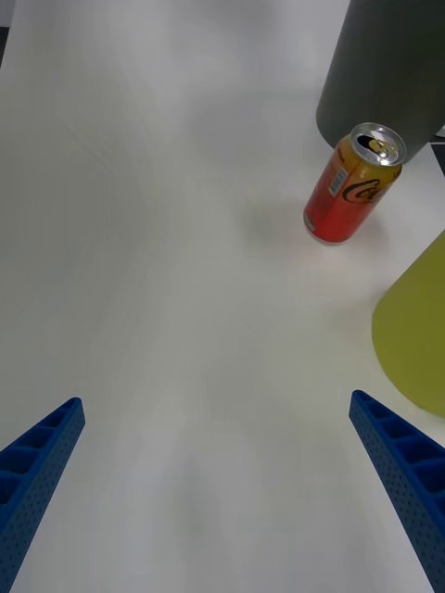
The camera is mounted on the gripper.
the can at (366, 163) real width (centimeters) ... 6.0
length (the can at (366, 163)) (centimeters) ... 12.7
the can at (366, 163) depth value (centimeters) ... 31.9
